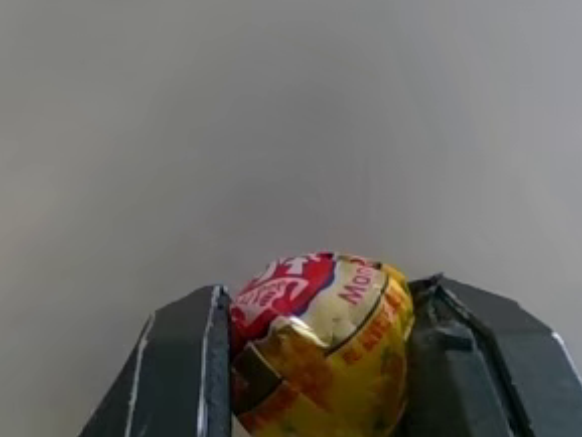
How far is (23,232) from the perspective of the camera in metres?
0.114

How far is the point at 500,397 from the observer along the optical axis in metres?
0.071

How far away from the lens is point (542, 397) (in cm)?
6.9

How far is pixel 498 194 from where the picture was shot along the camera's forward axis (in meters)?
0.133

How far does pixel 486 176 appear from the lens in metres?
0.134

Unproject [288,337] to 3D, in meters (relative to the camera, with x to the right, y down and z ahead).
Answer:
(0.000, 0.013, 0.088)

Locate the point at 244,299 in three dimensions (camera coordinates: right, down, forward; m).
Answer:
(-0.006, 0.010, 0.095)

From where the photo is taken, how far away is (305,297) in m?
0.091

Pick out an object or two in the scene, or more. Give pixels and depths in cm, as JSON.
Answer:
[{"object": "small round candy", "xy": [319, 359], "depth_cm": 8.7}]

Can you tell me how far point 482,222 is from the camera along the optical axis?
0.428 feet

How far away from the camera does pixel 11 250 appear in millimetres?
113
